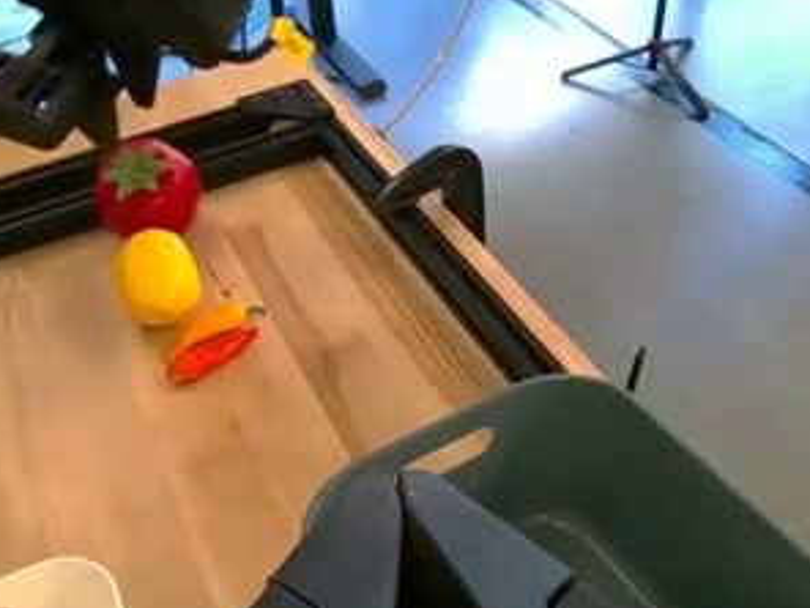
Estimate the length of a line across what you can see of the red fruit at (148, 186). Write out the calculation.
Physical span ≈ 6.6 cm
Edge pixels: (98, 191), (201, 181)
Span in pixels = √((201 − 98)² + (191 − 181)²) = 103 px
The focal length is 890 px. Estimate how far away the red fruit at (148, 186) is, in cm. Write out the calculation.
Depth = focal length × physical span / span in pixels = 890 × 6.6 / 103 = 57.0 cm
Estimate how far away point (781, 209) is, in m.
1.980
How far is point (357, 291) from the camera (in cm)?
54.0
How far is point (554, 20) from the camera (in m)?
2.783
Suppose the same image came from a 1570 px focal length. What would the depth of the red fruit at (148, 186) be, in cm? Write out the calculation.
Depth = focal length × physical span / span in pixels = 1570 × 6.6 / 103 = 100.6 cm
